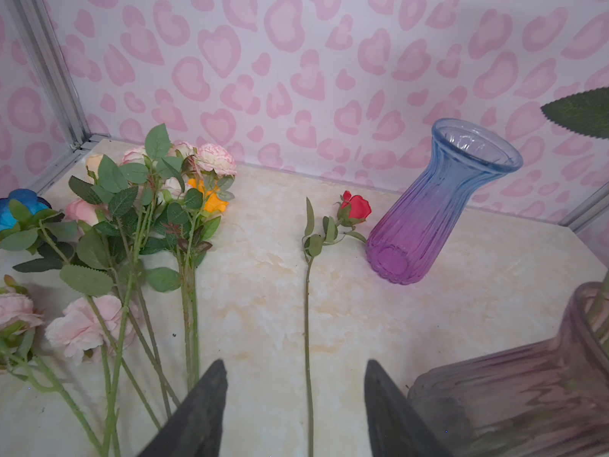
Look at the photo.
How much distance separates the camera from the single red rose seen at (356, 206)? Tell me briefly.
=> The depth of the single red rose seen at (356, 206) is 46.5 cm.
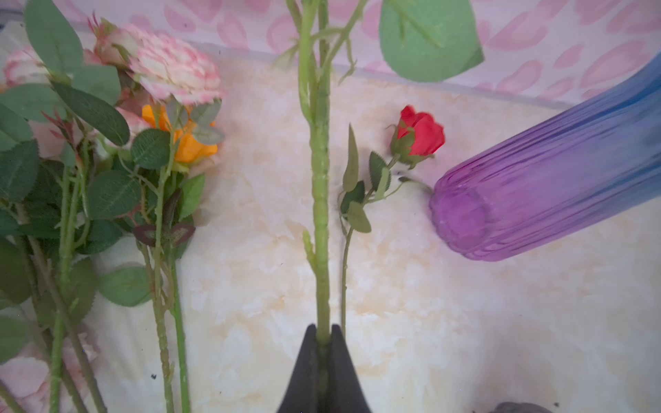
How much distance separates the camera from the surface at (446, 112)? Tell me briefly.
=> The depth of the surface at (446, 112) is 34.3 cm.
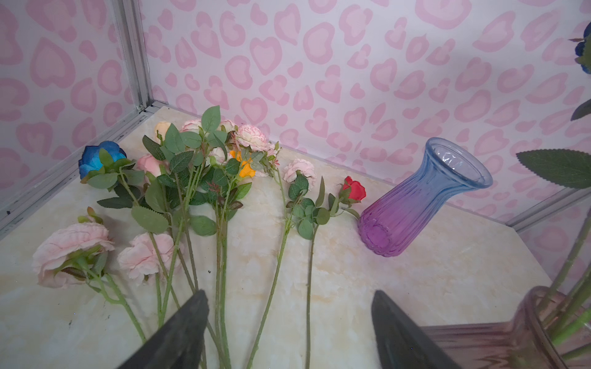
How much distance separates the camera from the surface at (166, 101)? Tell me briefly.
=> The depth of the surface at (166, 101) is 57.7 cm.
